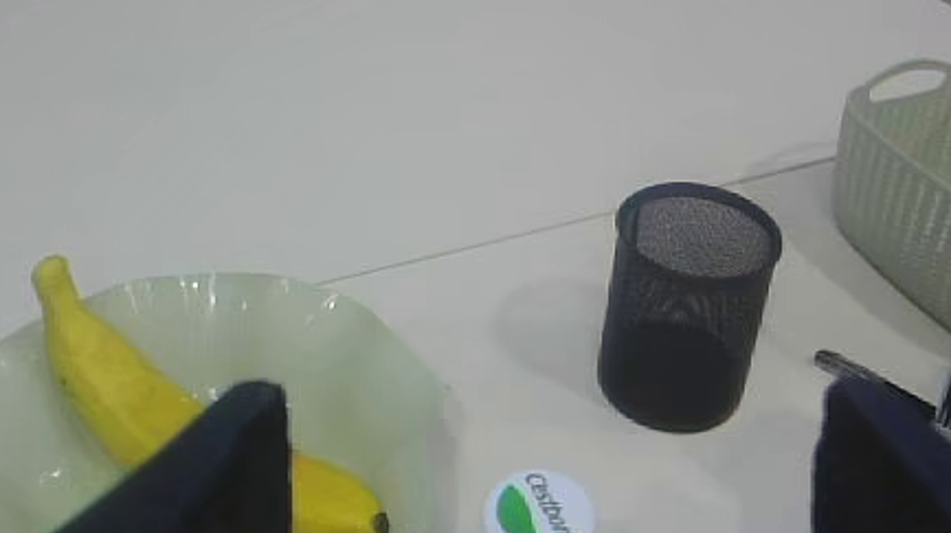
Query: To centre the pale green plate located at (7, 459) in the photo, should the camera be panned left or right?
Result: Left.
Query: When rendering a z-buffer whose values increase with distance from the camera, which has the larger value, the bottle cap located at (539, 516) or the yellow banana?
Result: The yellow banana.
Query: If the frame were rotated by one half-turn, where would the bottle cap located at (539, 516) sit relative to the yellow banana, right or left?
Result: Left.
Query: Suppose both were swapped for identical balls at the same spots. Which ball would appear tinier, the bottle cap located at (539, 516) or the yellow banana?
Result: The yellow banana.
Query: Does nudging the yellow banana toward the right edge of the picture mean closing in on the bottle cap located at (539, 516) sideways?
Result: Yes.
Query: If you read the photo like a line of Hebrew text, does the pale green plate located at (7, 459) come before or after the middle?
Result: After.
